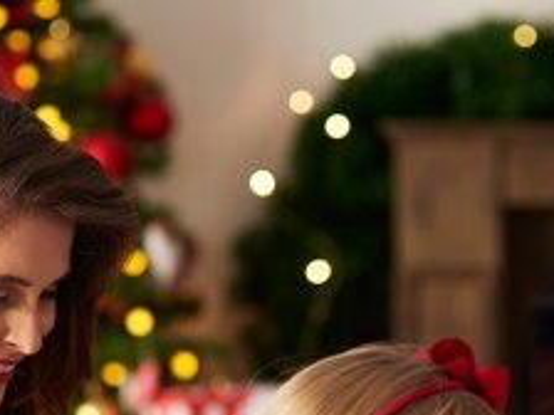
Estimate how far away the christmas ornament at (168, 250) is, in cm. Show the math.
Edges: (157, 220), (173, 286)
True span ≈ 12.3 cm
Apparent span = √((173 − 157)² + (286 − 220)²) = 68 px
Focal length ≈ 2500 px
Distance from the camera = focal length × true span / apparent span = 2500 × 12.3 / 68 = 452.2 cm
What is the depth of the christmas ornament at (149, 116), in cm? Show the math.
Edges: (124, 119), (174, 119)
True span ≈ 9.0 cm
Apparent span = 174 − 124 = 50 px
Distance from the camera = focal length × true span / apparent span = 2500 × 9.0 / 50 = 450.0 cm
